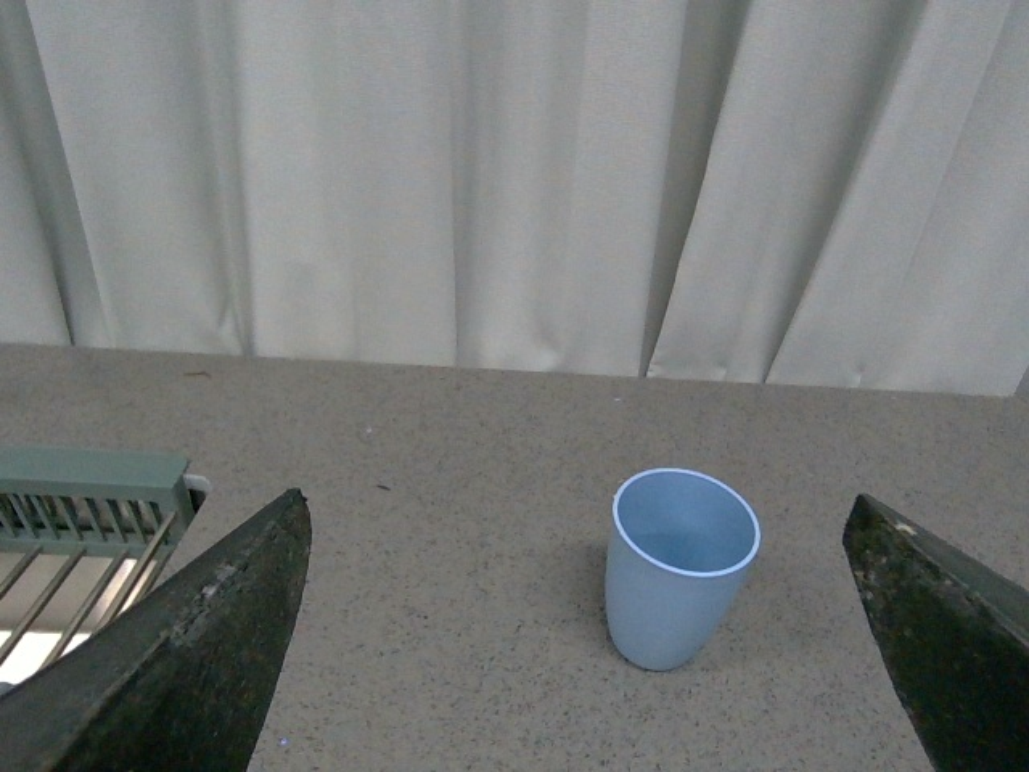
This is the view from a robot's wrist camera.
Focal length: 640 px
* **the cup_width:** 7.2 centimetres
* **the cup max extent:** 11.6 centimetres
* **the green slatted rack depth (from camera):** 48.7 centimetres
